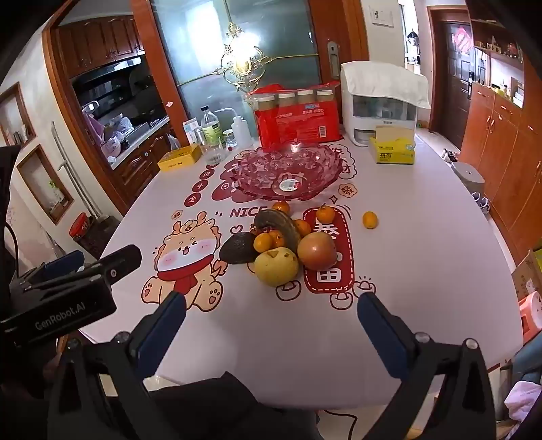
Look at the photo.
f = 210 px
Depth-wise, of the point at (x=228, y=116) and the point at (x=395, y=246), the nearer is the point at (x=395, y=246).
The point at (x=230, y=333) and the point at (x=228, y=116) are 801mm apart.
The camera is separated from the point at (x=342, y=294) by 323mm.
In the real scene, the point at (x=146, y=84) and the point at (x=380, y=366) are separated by 2821mm, point to point.
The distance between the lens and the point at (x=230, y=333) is 311mm.
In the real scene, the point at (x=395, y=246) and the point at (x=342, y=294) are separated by 151mm, point to point.
